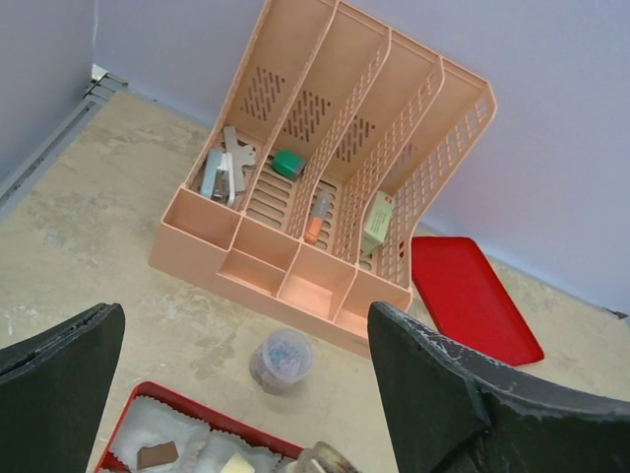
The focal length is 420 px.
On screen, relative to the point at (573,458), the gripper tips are higher.
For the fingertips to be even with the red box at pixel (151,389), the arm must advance 8.8 cm.
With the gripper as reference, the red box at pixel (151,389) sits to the left.
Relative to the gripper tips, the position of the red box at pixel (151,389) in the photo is lower.
